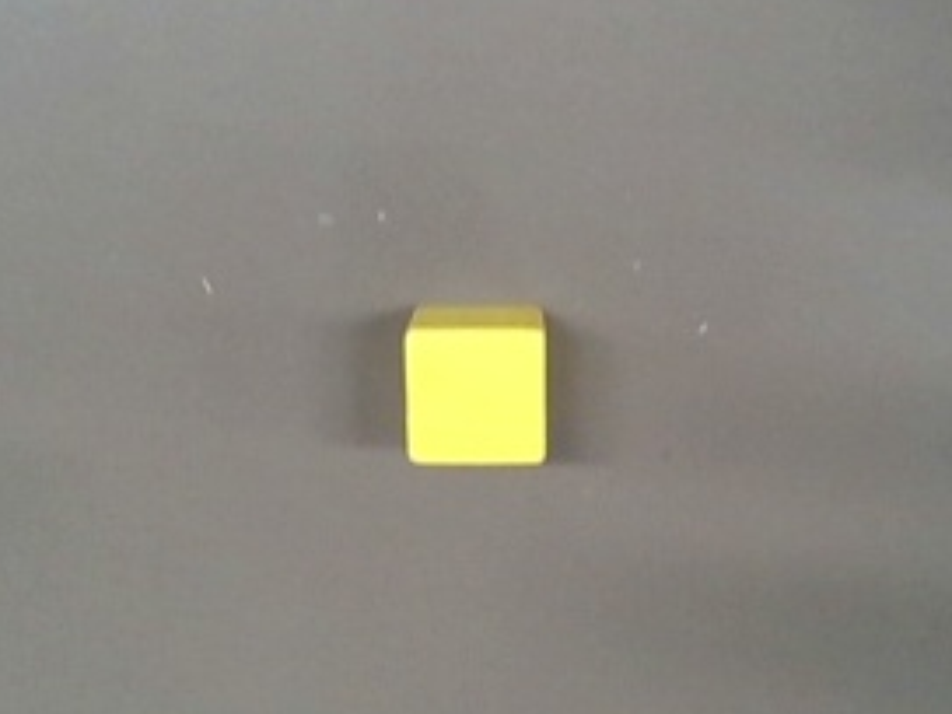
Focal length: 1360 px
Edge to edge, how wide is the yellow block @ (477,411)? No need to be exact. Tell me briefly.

About 5 centimetres across.

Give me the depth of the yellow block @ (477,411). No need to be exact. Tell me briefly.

Approximately 49 centimetres.

